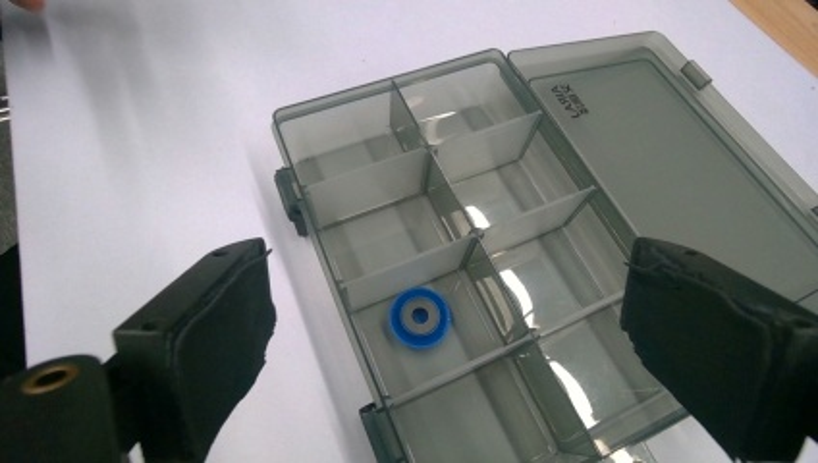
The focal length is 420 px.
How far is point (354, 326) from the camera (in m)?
0.162
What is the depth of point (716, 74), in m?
0.288
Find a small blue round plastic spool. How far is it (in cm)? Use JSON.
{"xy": [419, 311], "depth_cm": 20.0}
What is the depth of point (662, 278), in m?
0.081
